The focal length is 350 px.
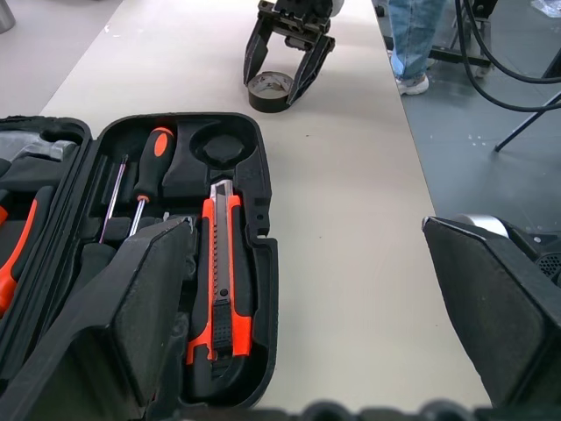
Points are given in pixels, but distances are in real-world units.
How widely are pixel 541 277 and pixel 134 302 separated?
0.08m

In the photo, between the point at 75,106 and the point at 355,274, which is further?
the point at 75,106

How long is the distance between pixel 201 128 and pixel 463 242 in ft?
0.88

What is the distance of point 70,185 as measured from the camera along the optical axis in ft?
0.85

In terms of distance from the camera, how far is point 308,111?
1.215 feet

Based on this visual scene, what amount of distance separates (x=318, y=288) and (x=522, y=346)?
0.19 metres

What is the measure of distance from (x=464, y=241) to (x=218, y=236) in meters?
0.18

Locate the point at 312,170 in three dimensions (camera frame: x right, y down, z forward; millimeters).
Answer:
(30, -38, 316)

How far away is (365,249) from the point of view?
10.40 inches

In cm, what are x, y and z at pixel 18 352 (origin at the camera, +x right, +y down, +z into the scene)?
(-14.2, 7.6, 18.6)

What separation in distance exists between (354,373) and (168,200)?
7.09 inches

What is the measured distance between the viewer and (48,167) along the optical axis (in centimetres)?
27.6

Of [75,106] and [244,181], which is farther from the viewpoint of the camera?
[75,106]

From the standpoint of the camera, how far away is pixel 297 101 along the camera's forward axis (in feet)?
1.25

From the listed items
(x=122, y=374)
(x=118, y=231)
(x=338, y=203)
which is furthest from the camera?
(x=338, y=203)

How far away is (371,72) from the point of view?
0.42 m

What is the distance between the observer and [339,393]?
20.4 cm

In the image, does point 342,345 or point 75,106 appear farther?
point 75,106

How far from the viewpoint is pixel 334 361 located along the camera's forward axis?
215 millimetres

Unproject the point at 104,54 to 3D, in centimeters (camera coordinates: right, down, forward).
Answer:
(-22.7, -20.6, 44.4)

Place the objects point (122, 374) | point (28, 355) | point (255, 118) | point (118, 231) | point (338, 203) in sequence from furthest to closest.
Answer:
point (255, 118) > point (338, 203) > point (118, 231) > point (28, 355) > point (122, 374)

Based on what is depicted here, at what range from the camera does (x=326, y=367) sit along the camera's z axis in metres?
0.21
